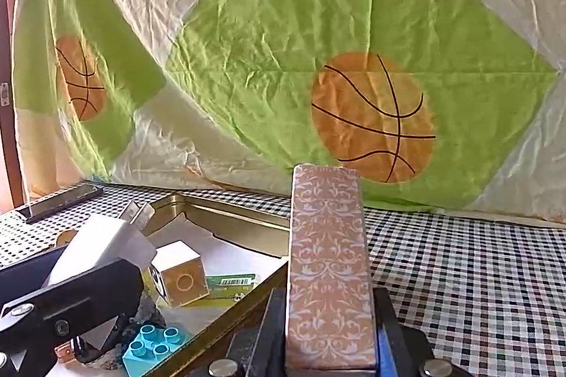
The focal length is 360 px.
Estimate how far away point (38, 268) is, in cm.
11.4
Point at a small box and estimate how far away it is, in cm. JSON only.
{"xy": [179, 276], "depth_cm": 22.4}
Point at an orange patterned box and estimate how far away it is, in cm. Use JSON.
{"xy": [330, 305], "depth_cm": 9.8}
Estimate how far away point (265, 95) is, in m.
0.447
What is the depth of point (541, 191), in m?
0.404
